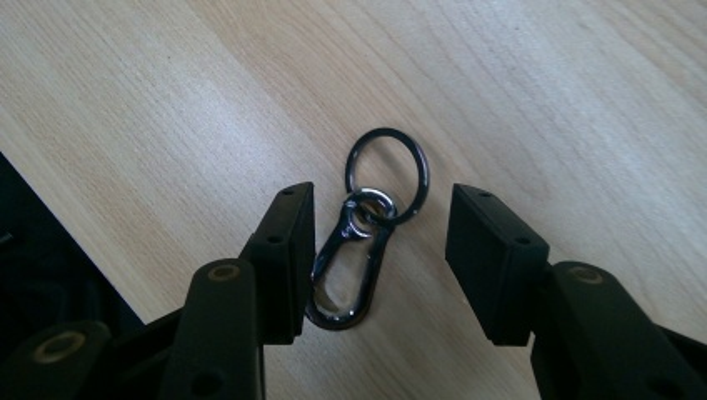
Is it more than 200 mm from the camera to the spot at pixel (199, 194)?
no
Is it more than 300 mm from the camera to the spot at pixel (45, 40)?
no
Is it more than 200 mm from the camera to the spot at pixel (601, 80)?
no
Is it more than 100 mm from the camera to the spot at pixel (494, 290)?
no
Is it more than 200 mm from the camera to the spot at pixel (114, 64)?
no
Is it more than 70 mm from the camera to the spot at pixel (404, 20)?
yes
